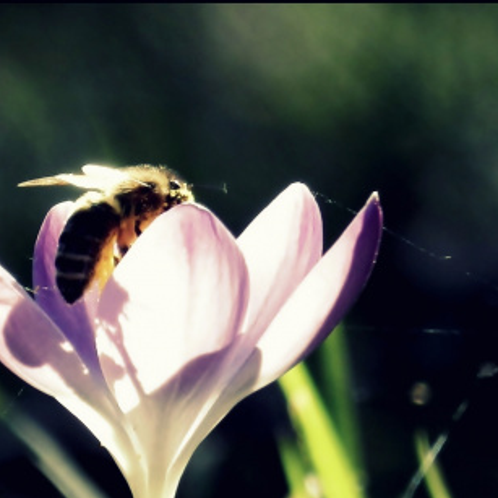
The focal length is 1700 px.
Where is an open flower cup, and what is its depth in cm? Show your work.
Position in the image: (167, 333)
Edges: (28, 382), (375, 255)
Apparent size = sqrt((375 - 28)^2 + (382 - 255)^2) = 370 px
Real size ≈ 3.1 cm
Distance from the camera = focal length * real size / apparent size = 1700 * 3.1 / 370 = 14.2 cm
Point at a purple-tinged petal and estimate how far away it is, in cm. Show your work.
Position in the image: (172, 317)
Edges: (143, 437), (200, 208)
Apparent size = sqrt((200 - 143)^2 + (437 - 208)^2) = 236 px
Real size ≈ 2.0 cm
Distance from the camera = focal length * real size / apparent size = 1700 * 2.0 / 236 = 14.4 cm
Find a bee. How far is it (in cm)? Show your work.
Position in the image: (109, 219)
Edges: (55, 278), (158, 167)
Apparent size = sqrt((158 - 55)^2 + (278 - 167)^2) = 151 px
Real size ≈ 1.5 cm
Distance from the camera = focal length * real size / apparent size = 1700 * 1.5 / 151 = 16.9 cm
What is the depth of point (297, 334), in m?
0.143
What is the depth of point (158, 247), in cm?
14.3
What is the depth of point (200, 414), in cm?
14.9
